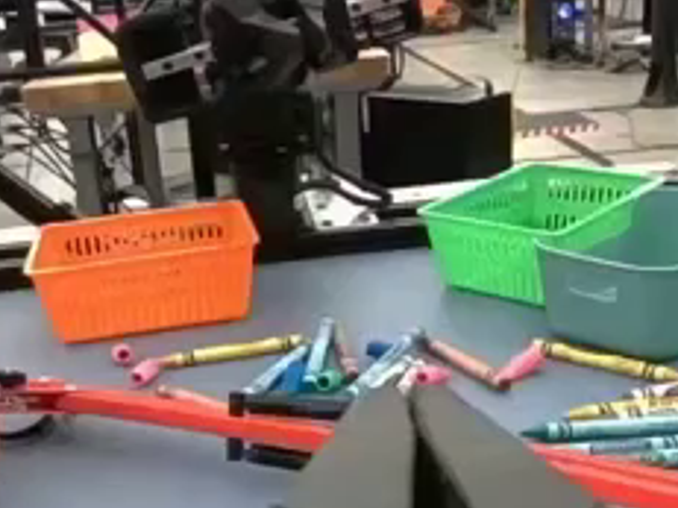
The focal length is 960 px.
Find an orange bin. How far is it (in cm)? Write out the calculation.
Pixel: (145, 271)
Edge pixels: (35, 287), (250, 257)
Size in the image = √((250 − 35)² + (287 − 257)²) = 217 px
Physical size ≈ 13.9 cm
Depth = focal length × physical size / size in the image = 960 × 13.9 / 217 = 61.5 cm
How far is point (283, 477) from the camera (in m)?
0.447
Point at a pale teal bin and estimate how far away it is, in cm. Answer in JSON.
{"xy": [658, 286], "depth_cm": 50.5}
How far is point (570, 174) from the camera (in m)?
0.728
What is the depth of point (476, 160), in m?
2.786
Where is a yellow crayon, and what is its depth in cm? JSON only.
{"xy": [594, 359], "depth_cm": 52.8}
